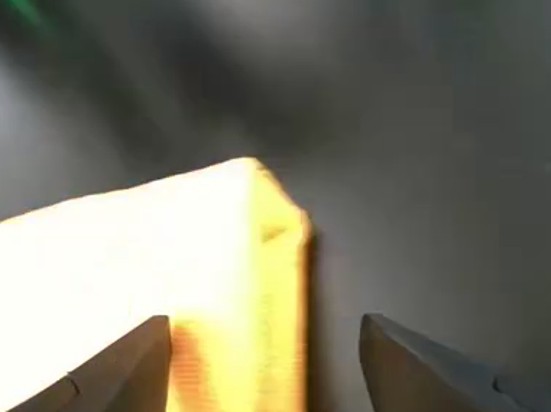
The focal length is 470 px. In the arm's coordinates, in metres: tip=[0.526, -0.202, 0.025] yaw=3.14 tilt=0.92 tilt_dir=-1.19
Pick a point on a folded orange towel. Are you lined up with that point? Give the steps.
Folded orange towel: at (78, 288)
Going straight down, the gripper lands at: (274, 343)
Gap right in the picture: about -0.058 m
Gap up in the picture: about 0.023 m
Picture right, in the arm's axes = (cos(yaw), sin(yaw)) = (cos(3.14), sin(3.14)) = (-1.000, 0.002)
Picture up, in the arm's axes = (-sin(yaw), cos(yaw)) = (-0.002, -1.000)
Move = gap right * picture right + gap up * picture up = -0.058 * (-1.000, 0.002) + 0.023 * (-0.002, -1.000) = (0.058, -0.023) m
New position = tip + move = (0.526, -0.202) + (0.058, -0.023) = (0.584, -0.225) m
Distance to move = sqrt(0.058^2 + (-0.023)^2) = 0.062 m
Lined up (within 0.02 m)? 0.062 >= 0.02, so no
